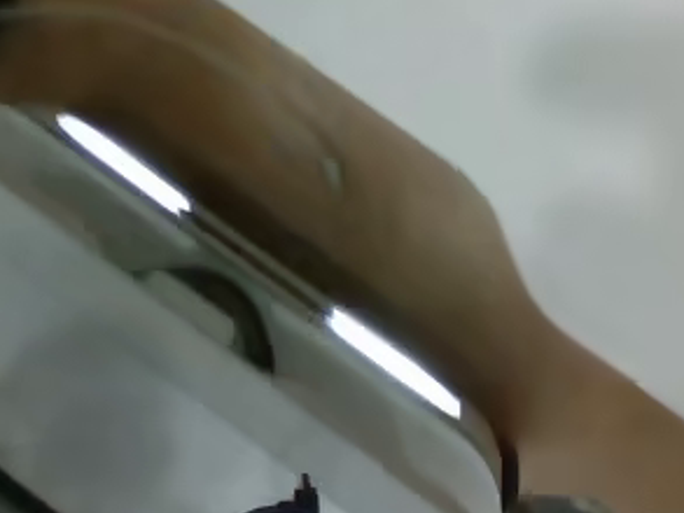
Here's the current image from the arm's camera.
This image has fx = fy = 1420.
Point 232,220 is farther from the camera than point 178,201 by twenty-four centimetres.
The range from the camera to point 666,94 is forty-eight centimetres.
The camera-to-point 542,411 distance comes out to one hundred thirty-four centimetres.
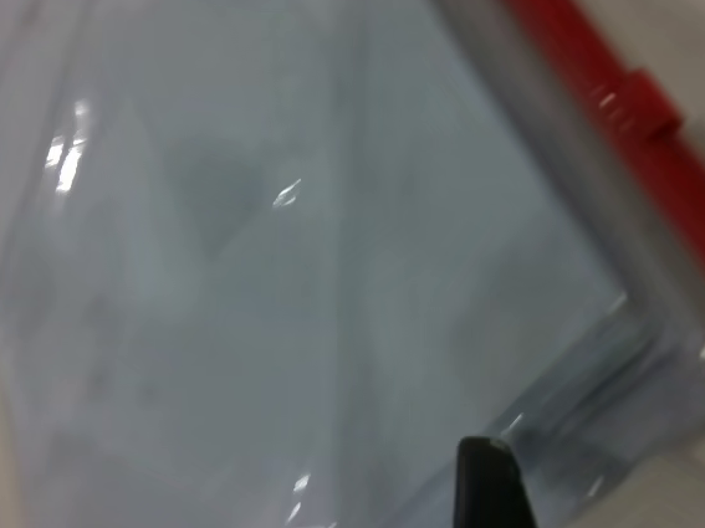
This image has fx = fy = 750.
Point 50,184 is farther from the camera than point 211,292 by six centimetres.
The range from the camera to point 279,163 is twenty-two centimetres.
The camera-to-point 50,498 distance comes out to twenty-six centimetres.
